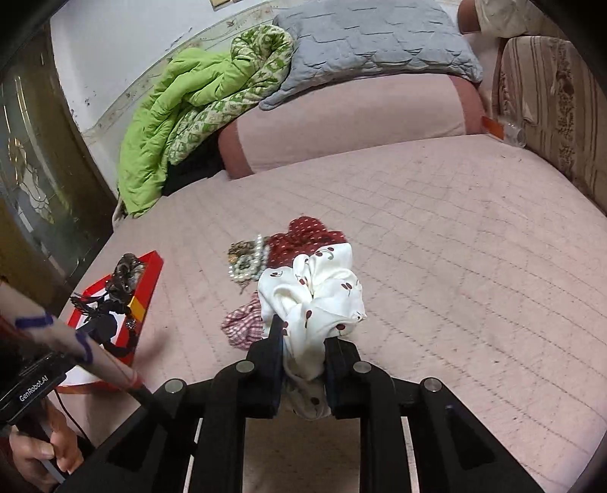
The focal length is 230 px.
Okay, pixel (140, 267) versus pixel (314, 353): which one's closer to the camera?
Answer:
pixel (314, 353)
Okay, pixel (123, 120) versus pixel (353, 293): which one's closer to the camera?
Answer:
pixel (353, 293)
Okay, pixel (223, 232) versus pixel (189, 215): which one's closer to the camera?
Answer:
pixel (223, 232)
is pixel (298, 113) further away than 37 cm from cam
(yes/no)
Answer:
yes
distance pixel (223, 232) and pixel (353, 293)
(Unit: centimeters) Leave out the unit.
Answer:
32.2
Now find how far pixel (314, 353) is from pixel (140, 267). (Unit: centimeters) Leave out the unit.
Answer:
36.1
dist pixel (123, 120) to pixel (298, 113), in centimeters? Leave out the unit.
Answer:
95.4
